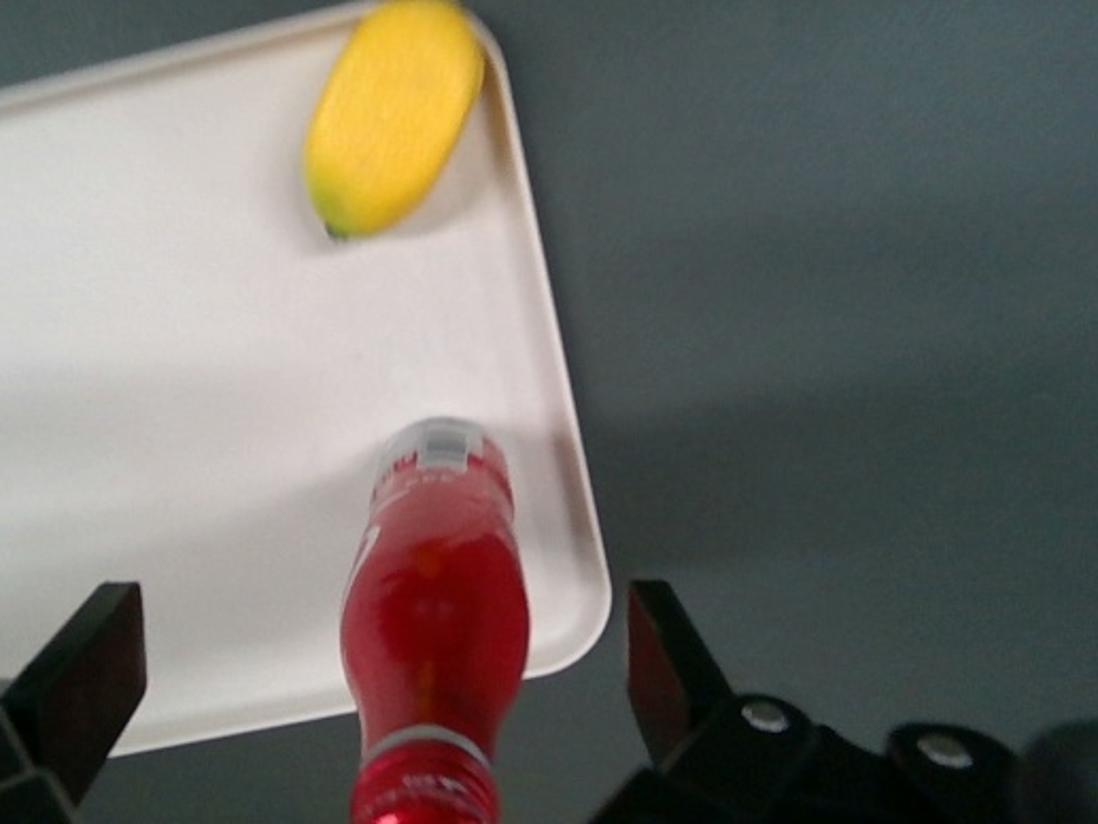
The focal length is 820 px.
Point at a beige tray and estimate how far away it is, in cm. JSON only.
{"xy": [60, 336], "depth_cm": 32.3}
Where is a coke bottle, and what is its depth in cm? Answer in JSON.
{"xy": [436, 591], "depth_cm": 19.7}
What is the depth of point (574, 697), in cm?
34.9
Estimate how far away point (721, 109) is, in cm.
30.6
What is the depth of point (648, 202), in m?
0.31
